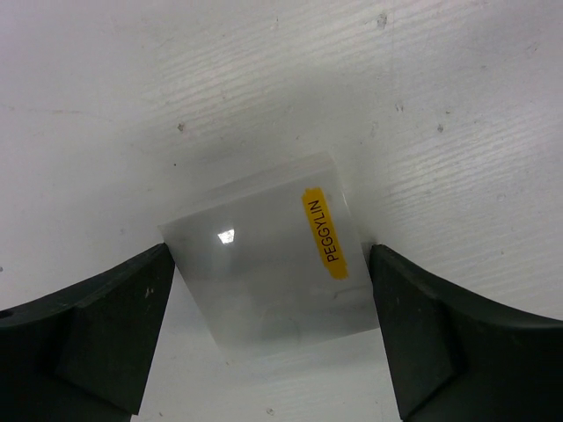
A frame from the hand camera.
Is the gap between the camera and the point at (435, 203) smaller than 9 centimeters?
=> No.
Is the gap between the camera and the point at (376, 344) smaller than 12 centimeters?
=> No.
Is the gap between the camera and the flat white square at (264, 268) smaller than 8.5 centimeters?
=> No.
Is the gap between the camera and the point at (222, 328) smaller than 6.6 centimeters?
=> No.
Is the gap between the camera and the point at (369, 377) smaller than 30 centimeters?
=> Yes.
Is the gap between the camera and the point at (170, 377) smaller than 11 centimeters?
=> No.
